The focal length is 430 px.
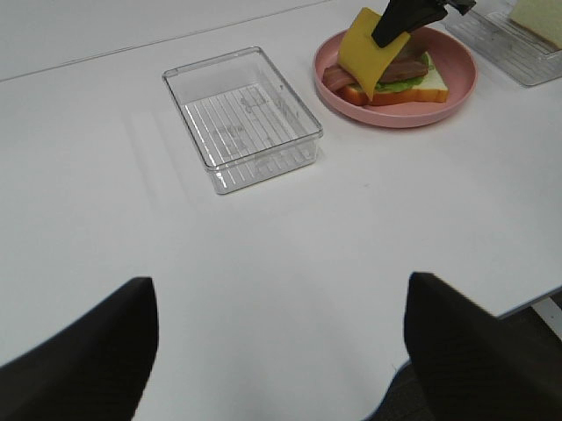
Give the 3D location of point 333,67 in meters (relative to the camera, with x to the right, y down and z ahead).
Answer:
(0.071, -0.163, 0.574)

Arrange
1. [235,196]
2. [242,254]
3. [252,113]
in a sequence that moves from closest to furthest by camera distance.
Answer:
[242,254] → [235,196] → [252,113]

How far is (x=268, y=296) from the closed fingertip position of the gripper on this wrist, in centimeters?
28.0

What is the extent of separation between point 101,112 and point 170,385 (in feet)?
1.228

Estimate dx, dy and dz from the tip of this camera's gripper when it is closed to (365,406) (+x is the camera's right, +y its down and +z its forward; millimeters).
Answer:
(65, 131, 210)

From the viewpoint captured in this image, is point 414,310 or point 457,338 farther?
point 414,310

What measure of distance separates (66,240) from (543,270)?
459 mm

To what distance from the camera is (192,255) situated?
42.4 cm

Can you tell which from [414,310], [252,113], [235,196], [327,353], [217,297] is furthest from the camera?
[252,113]

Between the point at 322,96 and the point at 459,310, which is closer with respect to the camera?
the point at 459,310

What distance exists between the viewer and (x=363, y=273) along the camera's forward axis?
15.93 inches

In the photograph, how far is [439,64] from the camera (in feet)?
1.961

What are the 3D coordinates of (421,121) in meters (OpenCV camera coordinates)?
(0.169, -0.083, 0.517)

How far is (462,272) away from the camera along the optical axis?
40.2 centimetres

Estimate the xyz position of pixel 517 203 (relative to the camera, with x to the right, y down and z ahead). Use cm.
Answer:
(24.7, 1.2, 45.3)

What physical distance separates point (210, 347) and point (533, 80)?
0.521 m

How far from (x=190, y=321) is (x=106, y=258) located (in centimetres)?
11.3

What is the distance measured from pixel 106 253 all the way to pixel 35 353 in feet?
1.222

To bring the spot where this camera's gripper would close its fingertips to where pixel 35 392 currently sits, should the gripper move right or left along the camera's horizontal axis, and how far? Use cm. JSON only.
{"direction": "left", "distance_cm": 3.7}

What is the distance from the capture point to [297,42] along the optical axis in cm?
66.8

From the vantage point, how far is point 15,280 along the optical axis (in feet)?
1.355

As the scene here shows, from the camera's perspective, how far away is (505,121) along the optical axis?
53.5cm

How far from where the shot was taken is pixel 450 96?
556 millimetres

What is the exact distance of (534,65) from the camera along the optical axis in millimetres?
559

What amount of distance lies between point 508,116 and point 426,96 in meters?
0.103

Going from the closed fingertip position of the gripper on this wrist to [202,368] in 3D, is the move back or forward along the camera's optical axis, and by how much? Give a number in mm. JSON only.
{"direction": "forward", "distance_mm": 233}
